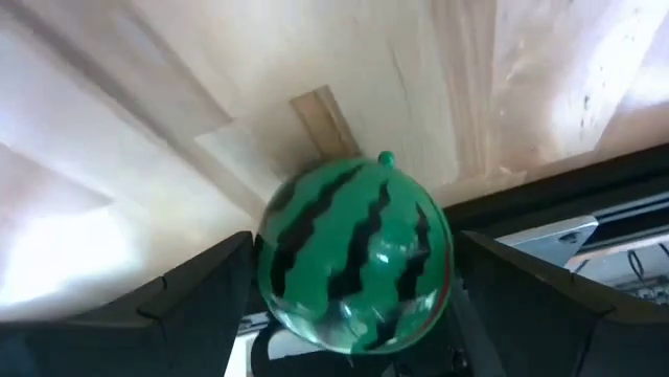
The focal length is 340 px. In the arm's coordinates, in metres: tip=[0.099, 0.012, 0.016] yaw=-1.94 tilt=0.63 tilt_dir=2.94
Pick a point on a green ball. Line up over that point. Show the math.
Green ball: pixel (353, 242)
Going straight down, the gripper lands at: (351, 168)
Gap right in the picture: about -0.007 m
Gap up in the picture: about 0.023 m (as if seen from straight overhead; perspective puts the point's pixel below the landing spot)
Picture right, in the arm's axes = (cos(yaw), sin(yaw)) = (cos(-1.94), sin(-1.94)) = (-0.361, -0.933)
Picture up, in the arm's axes = (-sin(yaw), cos(yaw)) = (0.933, -0.361)
Move = gap right * picture right + gap up * picture up = -0.007 * (-0.361, -0.933) + 0.023 * (0.933, -0.361) = (0.024, -0.002) m
Goal = tip + move = (0.099, 0.012) + (0.024, -0.002) = (0.123, 0.010) m
Distance to move = sqrt(0.024^2 + (-0.002)^2) = 0.024 m
Lined up already (within 0.02 m)? 0.024 >= 0.02, so no
